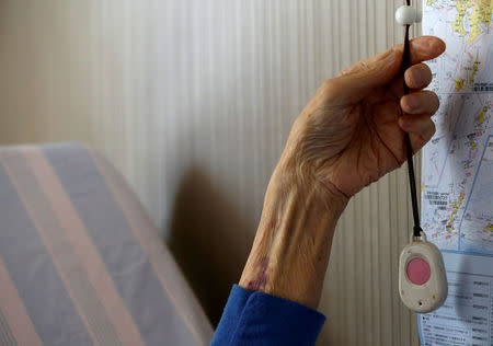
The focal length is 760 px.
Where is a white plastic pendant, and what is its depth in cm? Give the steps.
Location: (422, 276)
Edge pixels: (421, 233), (425, 312)
Size in pixels = √((425 − 421)² + (312 − 233)²) = 79 px
True size ≈ 6.0 cm
Depth = focal length × true size / size in pixels = 760 × 6.0 / 79 = 57.7 cm
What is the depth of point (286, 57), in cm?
76.8
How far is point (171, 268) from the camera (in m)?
0.829
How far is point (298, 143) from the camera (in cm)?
62.7
